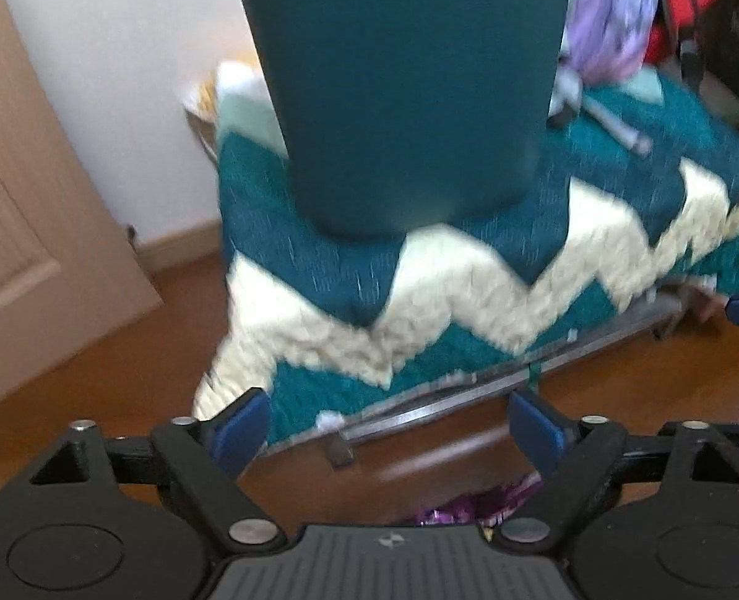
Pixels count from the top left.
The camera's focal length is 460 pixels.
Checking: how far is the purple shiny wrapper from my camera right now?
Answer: 0.539m
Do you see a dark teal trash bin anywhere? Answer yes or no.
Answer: yes
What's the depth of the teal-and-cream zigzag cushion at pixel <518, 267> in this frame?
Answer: 0.348m
